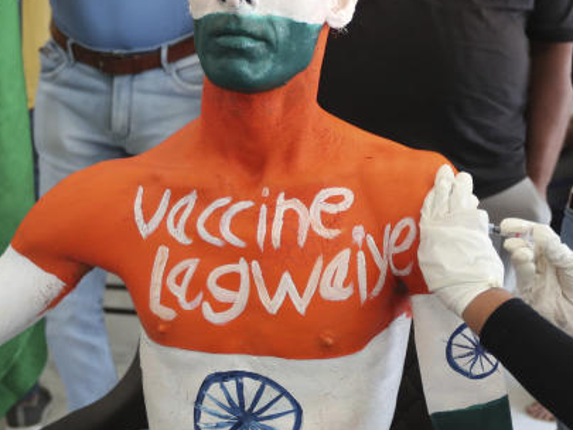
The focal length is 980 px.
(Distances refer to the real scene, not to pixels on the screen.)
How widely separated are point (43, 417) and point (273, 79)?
182 cm

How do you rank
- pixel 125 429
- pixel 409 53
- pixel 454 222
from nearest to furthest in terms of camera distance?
pixel 454 222 < pixel 125 429 < pixel 409 53

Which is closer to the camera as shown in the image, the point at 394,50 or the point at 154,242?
the point at 154,242

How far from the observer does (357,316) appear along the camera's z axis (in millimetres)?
1093

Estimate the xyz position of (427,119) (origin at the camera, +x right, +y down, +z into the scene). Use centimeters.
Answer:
(25, -17, 174)

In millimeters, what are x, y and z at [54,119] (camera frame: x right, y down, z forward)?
(-444, -183, 1957)

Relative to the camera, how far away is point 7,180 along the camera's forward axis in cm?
168

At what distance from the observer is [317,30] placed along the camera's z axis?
44.1 inches

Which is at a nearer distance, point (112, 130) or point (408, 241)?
point (408, 241)

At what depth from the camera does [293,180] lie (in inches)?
44.4

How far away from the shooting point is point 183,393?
1.14m

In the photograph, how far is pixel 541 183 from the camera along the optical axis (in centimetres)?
204

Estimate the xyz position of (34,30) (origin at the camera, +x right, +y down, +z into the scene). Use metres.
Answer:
(-0.64, -0.47, 2.61)

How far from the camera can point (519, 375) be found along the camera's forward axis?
0.92 meters

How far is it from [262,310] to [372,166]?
0.21 metres

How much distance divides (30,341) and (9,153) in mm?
344

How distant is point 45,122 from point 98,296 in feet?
1.29

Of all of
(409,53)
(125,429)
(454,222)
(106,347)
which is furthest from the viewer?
(106,347)

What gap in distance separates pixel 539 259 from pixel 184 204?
0.42 m

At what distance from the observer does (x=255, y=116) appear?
43.7 inches

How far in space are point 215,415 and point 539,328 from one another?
0.40 m

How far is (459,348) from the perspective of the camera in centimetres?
107

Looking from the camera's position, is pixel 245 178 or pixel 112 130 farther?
pixel 112 130
